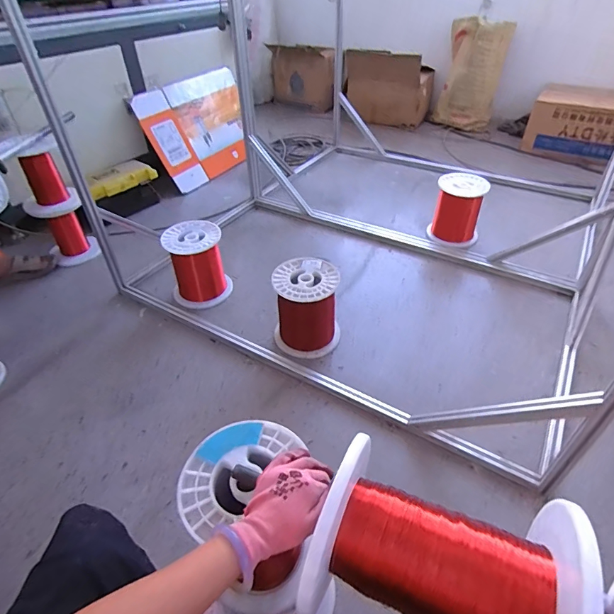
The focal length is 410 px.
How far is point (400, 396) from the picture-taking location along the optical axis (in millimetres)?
1157

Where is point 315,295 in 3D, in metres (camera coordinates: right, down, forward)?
(0.022, -0.032, 1.118)

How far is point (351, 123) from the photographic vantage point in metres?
2.358

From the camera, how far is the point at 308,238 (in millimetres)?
1724

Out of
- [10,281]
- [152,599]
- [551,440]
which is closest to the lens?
[152,599]

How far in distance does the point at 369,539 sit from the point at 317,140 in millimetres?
2469

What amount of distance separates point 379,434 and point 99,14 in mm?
2007

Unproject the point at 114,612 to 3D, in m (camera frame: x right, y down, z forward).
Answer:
(-0.157, 0.249, 0.331)

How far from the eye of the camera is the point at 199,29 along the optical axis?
2081mm

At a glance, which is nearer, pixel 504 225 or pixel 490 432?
pixel 490 432

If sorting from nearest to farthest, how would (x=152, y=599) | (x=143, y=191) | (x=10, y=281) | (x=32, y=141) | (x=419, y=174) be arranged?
(x=152, y=599) < (x=32, y=141) < (x=10, y=281) < (x=143, y=191) < (x=419, y=174)

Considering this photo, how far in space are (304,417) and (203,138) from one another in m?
1.693

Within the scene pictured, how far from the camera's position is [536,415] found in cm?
79.4

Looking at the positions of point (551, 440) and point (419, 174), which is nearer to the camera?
point (551, 440)

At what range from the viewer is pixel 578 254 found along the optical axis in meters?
1.546

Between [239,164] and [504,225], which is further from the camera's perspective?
[239,164]

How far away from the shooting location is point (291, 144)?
2457mm

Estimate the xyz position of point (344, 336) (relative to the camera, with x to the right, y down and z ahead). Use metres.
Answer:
(0.120, 0.094, 1.307)

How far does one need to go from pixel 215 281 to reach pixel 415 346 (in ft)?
2.336

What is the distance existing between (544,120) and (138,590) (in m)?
2.687

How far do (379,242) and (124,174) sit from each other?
114.7cm

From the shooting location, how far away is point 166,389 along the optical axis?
118.6 cm

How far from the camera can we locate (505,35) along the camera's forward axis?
231.0 centimetres
